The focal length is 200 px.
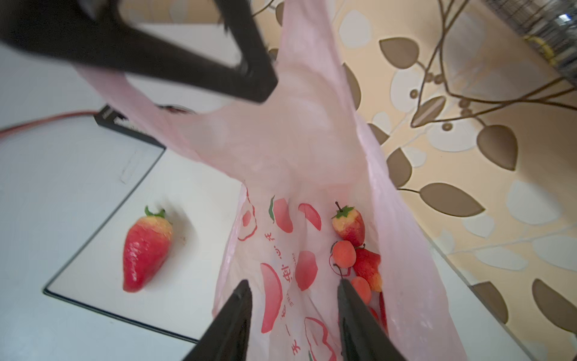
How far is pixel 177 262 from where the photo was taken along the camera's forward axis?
0.265 m

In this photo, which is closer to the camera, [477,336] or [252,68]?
[252,68]

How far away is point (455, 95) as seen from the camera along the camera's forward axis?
0.373m

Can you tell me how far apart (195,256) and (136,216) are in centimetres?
9.5

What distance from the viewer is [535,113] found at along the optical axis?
315 mm

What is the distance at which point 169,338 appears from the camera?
0.231 m

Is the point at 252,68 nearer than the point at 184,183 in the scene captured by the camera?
Yes

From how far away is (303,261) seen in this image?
13.04 inches

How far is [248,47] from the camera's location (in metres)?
0.084

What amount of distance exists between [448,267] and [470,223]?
10.4 centimetres

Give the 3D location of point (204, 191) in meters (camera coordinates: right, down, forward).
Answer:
(-0.144, 0.024, 0.321)

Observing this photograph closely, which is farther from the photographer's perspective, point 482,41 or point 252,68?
point 482,41

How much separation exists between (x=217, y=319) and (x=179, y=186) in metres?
0.284

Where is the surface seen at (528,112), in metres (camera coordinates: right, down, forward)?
(0.369, -0.093, 0.319)

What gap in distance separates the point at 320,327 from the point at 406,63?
47.1cm

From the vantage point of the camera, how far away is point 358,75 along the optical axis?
1.581 feet

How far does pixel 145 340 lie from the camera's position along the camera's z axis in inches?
8.80

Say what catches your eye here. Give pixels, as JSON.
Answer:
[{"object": "small pinkish-red round cherry", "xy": [362, 289]}]
